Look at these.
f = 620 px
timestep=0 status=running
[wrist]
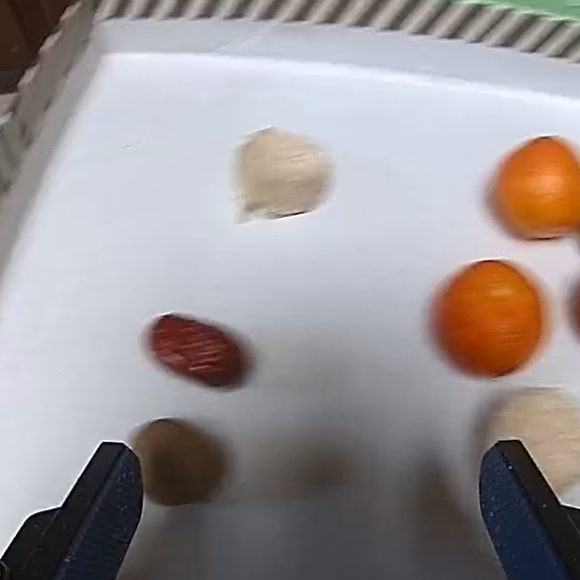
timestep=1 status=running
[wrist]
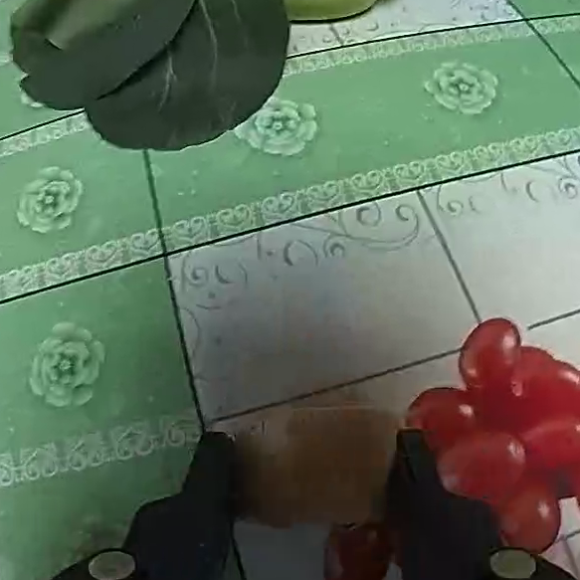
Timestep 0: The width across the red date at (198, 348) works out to 16 mm.
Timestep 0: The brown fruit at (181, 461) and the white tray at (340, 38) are 173 mm apart.
